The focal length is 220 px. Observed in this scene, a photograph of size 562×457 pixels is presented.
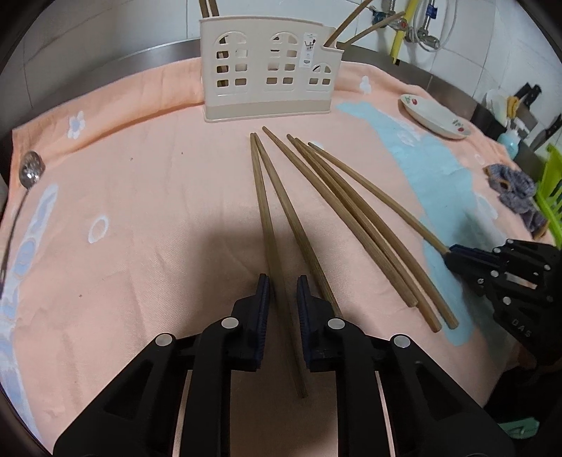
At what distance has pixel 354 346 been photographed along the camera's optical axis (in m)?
0.065

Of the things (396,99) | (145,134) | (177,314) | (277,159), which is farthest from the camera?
(396,99)

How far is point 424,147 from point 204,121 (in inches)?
13.22

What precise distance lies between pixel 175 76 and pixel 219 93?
10.1 cm

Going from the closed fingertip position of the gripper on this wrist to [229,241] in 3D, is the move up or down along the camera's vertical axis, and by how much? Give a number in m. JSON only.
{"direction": "up", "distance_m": 0.025}

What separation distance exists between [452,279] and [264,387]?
164 mm

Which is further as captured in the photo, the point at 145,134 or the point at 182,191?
the point at 145,134

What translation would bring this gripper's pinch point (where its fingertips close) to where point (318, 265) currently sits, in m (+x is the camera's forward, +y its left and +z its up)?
(0.006, -0.023, 0.010)

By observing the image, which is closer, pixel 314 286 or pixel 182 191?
pixel 314 286

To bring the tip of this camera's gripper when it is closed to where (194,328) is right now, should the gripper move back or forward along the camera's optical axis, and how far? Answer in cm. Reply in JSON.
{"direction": "back", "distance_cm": 2.6}

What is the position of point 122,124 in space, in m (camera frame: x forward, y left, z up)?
(0.235, 0.245, 0.156)

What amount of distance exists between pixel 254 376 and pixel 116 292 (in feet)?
0.336

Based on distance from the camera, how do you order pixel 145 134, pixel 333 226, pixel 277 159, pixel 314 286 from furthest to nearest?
pixel 145 134, pixel 277 159, pixel 333 226, pixel 314 286

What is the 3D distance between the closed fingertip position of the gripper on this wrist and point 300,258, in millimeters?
20

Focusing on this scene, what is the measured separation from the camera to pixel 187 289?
0.118m

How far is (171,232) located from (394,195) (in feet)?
0.649

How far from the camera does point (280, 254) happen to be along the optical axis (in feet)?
0.459

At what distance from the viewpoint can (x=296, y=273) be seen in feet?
0.435

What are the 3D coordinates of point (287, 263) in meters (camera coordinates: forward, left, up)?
(0.136, -0.002, -0.023)

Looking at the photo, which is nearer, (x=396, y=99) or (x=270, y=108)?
(x=270, y=108)

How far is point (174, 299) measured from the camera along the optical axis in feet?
0.369

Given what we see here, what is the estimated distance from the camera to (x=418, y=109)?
1.275 feet

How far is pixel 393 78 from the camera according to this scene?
1.204ft

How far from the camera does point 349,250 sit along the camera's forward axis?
146 millimetres

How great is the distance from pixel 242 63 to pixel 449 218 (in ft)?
0.952

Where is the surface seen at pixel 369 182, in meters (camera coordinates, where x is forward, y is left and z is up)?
(0.192, -0.082, 0.042)

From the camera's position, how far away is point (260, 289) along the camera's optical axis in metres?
0.105
